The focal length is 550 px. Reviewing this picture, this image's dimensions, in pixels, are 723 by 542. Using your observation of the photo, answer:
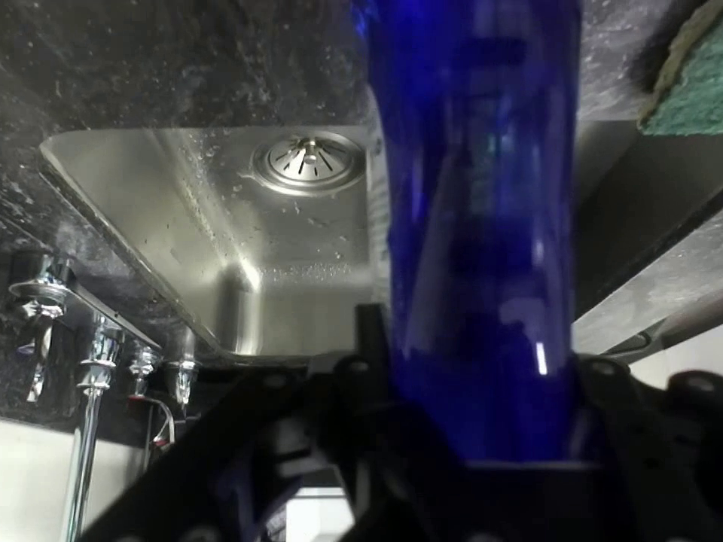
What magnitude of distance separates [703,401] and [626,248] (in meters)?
0.367

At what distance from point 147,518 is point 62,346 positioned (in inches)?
20.49

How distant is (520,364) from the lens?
0.116 metres

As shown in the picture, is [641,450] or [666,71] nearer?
[641,450]

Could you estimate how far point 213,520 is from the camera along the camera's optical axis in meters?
0.082

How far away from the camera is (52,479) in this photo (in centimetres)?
54.3

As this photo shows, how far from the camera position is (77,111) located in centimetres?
25.0

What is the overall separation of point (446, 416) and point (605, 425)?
0.104 ft

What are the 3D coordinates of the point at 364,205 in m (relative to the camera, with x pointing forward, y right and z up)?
(0.640, 0.004, 0.076)

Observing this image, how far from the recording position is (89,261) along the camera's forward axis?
409 mm

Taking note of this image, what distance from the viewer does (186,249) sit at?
56.3cm

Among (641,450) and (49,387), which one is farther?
(49,387)

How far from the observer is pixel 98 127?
10.29 inches

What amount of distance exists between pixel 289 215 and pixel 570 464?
0.586 meters

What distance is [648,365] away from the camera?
14.243 feet

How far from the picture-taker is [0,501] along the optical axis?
46.7cm

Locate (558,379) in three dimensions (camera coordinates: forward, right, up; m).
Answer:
(0.129, 0.046, -0.025)

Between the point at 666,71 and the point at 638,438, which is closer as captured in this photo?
the point at 638,438

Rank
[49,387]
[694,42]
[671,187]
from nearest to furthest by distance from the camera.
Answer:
[694,42]
[671,187]
[49,387]

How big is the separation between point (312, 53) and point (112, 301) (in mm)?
357

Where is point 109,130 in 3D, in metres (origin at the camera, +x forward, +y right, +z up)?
(0.265, -0.122, 0.068)

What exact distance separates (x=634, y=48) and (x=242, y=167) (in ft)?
1.337

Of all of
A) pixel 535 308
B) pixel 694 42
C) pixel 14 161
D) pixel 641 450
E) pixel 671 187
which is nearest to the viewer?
pixel 641 450
